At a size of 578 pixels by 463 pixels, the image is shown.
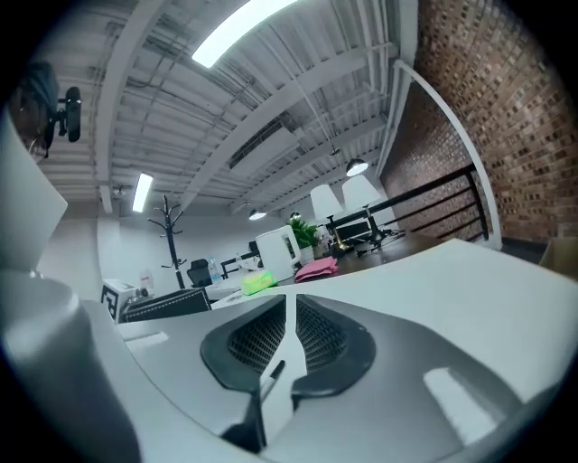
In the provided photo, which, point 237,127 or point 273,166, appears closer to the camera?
point 237,127

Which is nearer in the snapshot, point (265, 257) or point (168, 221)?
point (265, 257)

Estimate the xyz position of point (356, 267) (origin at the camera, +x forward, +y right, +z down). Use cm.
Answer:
(41.7, 21.7, 12.4)

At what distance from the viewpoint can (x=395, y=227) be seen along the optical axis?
3.834 meters

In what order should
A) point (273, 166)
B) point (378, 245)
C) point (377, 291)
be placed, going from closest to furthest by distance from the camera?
1. point (377, 291)
2. point (378, 245)
3. point (273, 166)

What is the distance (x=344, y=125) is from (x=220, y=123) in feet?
9.138

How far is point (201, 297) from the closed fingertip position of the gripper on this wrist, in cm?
10.0

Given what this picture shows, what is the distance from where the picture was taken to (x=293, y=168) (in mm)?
3785

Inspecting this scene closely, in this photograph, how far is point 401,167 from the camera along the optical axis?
2947mm

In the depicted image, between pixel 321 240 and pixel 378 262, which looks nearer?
pixel 378 262

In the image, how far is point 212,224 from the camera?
159.78 inches

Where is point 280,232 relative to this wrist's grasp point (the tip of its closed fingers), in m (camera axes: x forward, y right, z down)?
(0.546, -0.041, -0.037)

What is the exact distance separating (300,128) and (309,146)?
1.259 metres

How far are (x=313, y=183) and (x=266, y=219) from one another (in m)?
2.455

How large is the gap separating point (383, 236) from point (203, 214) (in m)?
4.608

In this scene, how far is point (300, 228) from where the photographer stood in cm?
78.2

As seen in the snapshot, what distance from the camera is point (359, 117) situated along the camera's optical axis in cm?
254.4

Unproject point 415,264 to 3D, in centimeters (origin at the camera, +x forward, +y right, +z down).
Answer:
(24.1, 28.4, 7.9)

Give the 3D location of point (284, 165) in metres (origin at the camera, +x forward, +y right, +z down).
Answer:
(3.838, -0.162, -1.913)

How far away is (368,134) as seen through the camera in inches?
113.06

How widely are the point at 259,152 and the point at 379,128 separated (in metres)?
3.045

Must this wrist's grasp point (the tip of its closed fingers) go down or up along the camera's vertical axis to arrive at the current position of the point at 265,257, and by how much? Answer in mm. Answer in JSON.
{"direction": "down", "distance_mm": 79}

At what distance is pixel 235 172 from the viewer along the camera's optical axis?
2.942m

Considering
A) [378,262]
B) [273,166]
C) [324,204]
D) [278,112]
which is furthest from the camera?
[273,166]

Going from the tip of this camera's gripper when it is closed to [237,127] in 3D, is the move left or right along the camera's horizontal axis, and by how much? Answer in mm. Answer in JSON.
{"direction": "left", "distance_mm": 909}

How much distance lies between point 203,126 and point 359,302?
2841 mm

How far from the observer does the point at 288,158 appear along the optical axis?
3596 mm
